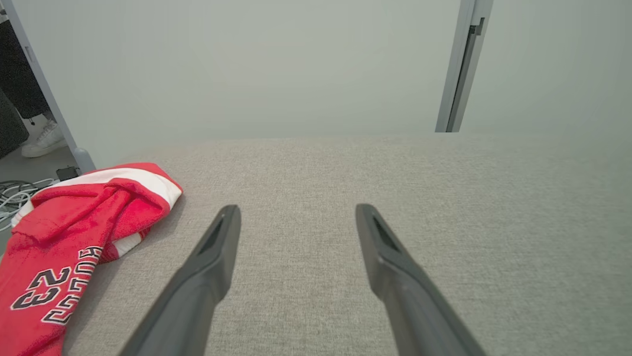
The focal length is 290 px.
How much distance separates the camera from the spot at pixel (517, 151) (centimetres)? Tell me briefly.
37.2 centimetres or so.
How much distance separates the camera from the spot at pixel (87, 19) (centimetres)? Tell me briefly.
57.4 centimetres or so.
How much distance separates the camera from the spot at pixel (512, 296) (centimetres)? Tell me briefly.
19.9 centimetres or so.
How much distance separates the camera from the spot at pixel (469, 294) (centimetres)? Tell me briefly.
20.2 centimetres or so.
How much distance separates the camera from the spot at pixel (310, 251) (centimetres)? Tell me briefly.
23.8 centimetres or so.
